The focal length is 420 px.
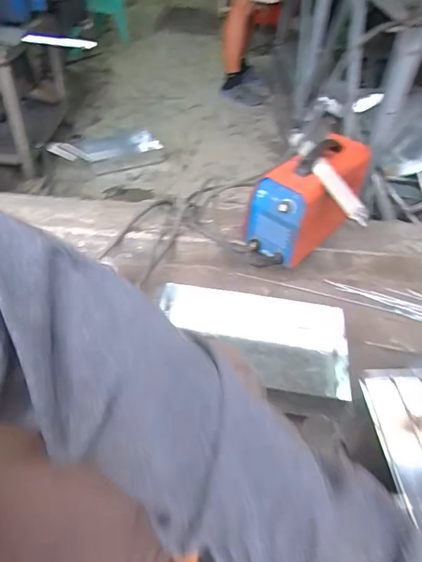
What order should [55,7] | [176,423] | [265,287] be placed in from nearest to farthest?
1. [176,423]
2. [265,287]
3. [55,7]

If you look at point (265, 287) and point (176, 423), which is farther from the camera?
point (265, 287)

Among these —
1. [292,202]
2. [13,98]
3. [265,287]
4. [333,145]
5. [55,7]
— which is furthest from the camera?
[13,98]

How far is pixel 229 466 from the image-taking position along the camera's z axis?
7.26 inches

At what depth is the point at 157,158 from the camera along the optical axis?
2.074 m

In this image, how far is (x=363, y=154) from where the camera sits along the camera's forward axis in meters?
1.044

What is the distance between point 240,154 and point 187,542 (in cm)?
211.9

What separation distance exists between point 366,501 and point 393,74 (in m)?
1.205

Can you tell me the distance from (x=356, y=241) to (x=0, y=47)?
56.72 inches

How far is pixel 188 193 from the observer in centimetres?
192.5

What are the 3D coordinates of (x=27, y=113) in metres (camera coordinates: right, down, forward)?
(-0.957, -0.877, 2.193)

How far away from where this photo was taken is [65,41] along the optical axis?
63.28 inches

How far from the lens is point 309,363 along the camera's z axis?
2.752 ft

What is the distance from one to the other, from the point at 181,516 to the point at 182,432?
39mm

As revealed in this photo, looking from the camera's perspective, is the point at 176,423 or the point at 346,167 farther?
the point at 346,167

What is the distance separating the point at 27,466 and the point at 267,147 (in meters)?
2.380

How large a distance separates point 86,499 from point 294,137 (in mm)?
910

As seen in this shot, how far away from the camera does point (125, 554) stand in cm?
27.5

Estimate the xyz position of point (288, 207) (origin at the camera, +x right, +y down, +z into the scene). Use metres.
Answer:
(0.171, -0.162, 0.927)

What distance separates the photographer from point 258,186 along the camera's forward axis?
3.063ft

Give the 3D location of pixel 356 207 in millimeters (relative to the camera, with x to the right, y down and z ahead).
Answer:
(284, -144, 822)

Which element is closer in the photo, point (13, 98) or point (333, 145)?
point (333, 145)

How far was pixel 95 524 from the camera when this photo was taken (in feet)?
0.906
